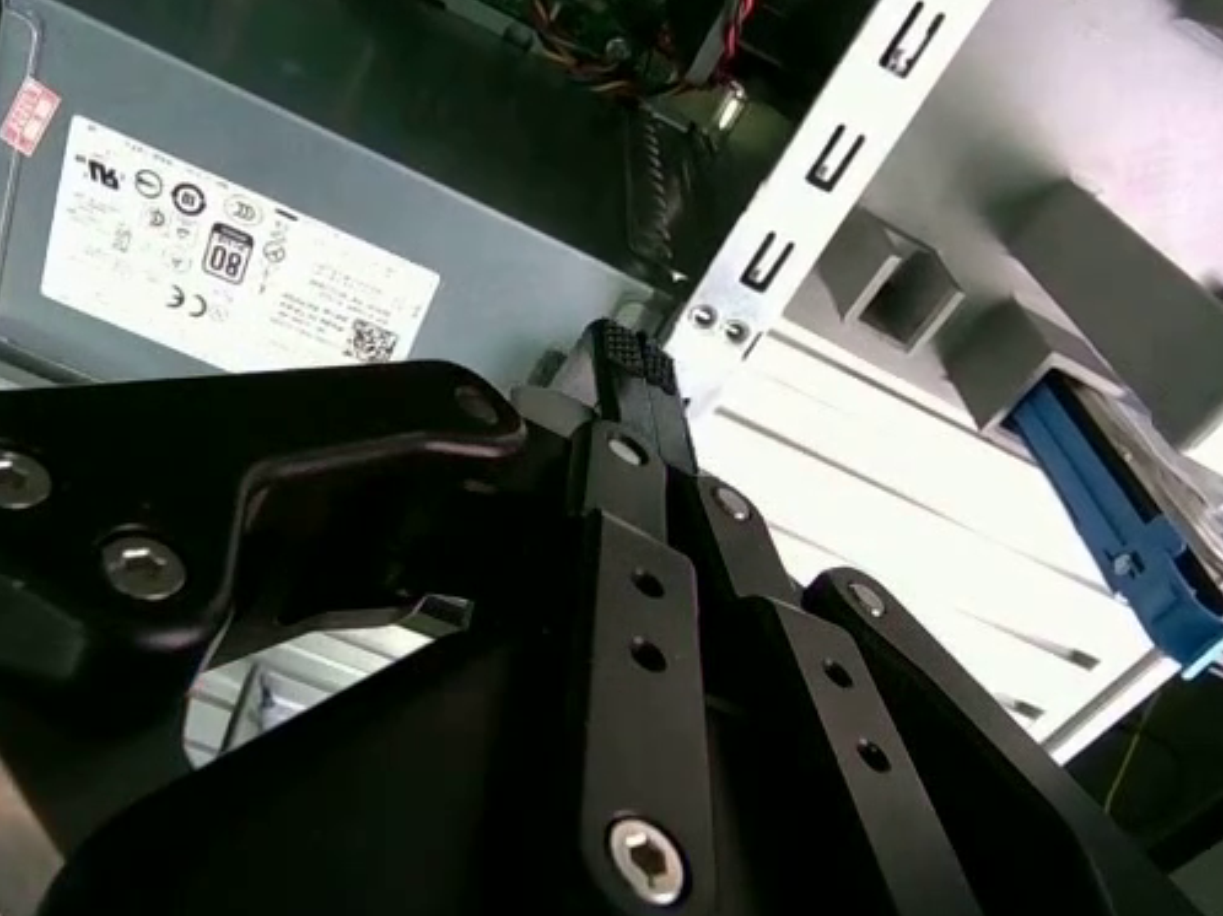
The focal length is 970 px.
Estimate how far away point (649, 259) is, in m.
0.212
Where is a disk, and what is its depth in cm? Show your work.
Pixel: (1116, 512)
Edge pixels: (1088, 551), (1152, 502)
Span in the image = sqrt((1152 - 1088)^2 + (551 - 502)^2) = 81 px
Real span ≈ 2.2 cm
Distance from the camera = focal length * real span / span in the image = 970 * 2.2 / 81 = 26.3 cm
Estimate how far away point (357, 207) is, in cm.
19.5
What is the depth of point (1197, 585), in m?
0.253
